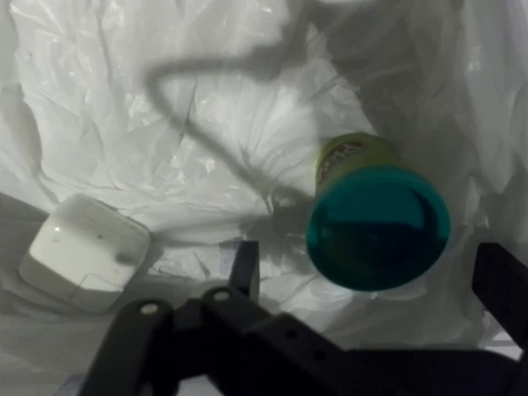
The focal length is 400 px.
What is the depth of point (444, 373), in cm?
8.8
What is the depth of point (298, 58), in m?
0.167
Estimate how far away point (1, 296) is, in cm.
20.2
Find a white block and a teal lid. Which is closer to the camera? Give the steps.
White block: at (84, 253), depth ≈ 18.5 cm
Teal lid: at (378, 225), depth ≈ 14.8 cm
Comparison: 14.8 < 18.5
Closer: teal lid
